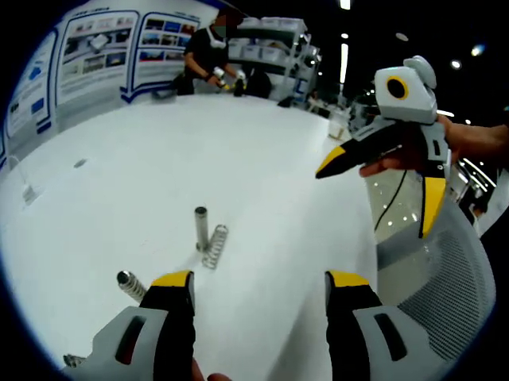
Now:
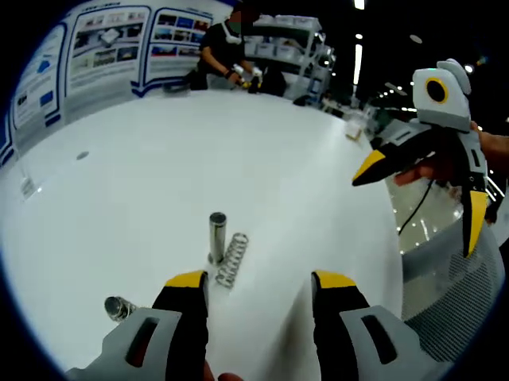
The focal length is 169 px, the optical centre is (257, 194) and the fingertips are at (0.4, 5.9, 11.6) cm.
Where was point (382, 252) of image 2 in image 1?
[356, 240]
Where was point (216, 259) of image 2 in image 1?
[202, 247]
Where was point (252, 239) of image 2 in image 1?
[232, 229]
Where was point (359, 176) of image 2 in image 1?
[321, 170]
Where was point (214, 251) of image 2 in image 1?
[200, 240]
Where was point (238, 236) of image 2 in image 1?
[220, 228]
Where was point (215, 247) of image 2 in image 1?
[200, 236]
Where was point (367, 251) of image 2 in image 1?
[340, 239]
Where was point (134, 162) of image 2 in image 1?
[129, 168]
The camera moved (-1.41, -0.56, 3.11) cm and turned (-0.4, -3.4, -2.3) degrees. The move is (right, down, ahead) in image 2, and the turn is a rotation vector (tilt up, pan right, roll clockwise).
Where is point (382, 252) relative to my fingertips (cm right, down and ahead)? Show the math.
Same point in image 1: (356, 240)
Lens distortion: too large to triangulate
Estimated depth: about 18.1 cm
Right of the camera: about 17.9 cm
Down from the camera: about 8.2 cm
Offset = (right, down, depth) - fingertips = (17.9, 8.2, 18.1) - (0.4, 5.9, 11.6) = (17.5, 2.3, 6.5) cm
Would closing now pinch that exact spot? no
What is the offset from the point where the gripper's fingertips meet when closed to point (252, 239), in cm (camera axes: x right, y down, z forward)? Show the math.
Same point in image 1: (232, 229)
Lens distortion: small
Corrected for the turn = (232, 229) rotated by (0.4, 3.4, 2.3) degrees = (241, 227)
Parallax in y = 227 - 239 = -12 px
Pixels from centre = 227 - 194 = 33 px
Depth = (focal length * move down - pixels from centre * move ahead) / parallax = (169 * (-0.56) - 33 * 3.11) / (-12) = (-94.64 - 102.63) / (-12) = -197.27 / (-12) = 16.4 cm
Right of the camera = (x - centre x) * depth / focal length = (252 - 257) * 16.4 / 169 = -0.5 cm
Down from the camera = (y - centre y) * depth / focal length = (239 - 194) * 16.4 / 169 = 4.4 cm
Offset = (right, down, depth) - fingertips = (-0.5, 4.4, 16.4) - (0.4, 5.9, 11.6) = (-0.9, -1.5, 4.8) cm
Would closing now pinch that exact spot? no
